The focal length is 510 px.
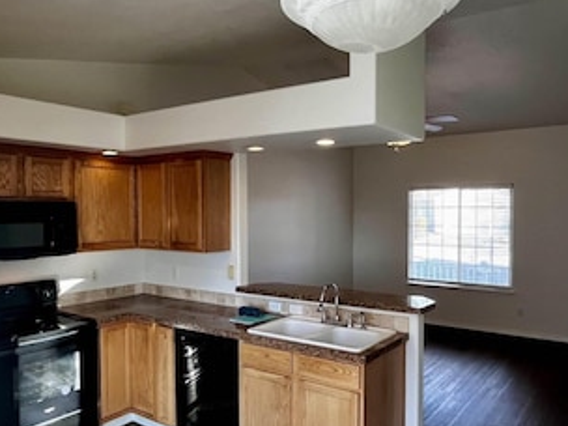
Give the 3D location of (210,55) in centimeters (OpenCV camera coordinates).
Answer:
(-54, -116, 379)

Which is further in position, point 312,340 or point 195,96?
point 195,96

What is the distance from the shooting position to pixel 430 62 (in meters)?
4.34

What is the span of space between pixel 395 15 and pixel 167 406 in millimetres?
3296

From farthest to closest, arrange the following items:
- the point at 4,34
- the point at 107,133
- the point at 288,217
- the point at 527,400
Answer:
the point at 288,217 > the point at 527,400 > the point at 107,133 > the point at 4,34

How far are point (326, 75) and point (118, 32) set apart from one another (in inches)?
81.1

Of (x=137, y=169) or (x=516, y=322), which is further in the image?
(x=516, y=322)

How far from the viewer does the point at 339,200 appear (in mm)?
7251

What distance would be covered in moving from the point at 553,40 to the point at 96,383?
4198 mm

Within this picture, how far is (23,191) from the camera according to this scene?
3492 mm

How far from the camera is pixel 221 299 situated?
4143 millimetres

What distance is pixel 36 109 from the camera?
10.9 ft

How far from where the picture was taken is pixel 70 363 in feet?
11.3

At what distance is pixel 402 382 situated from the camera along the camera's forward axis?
10.4 ft

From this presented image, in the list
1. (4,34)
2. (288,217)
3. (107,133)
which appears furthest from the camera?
(288,217)

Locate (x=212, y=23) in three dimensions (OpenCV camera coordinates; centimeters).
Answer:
(-42, -111, 301)

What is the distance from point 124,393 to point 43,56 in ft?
8.25

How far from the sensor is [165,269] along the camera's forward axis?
4510 millimetres

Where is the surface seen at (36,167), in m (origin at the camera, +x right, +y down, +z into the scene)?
(-1.73, -0.31, 3.58)

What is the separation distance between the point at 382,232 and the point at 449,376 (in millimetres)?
2805

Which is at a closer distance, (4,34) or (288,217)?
(4,34)

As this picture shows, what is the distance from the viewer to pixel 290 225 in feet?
18.9

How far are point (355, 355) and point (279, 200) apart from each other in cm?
298
